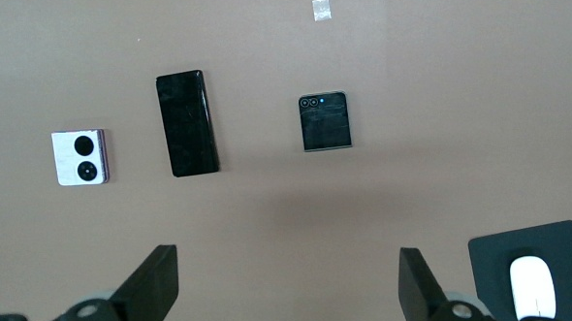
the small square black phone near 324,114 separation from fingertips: 399 mm
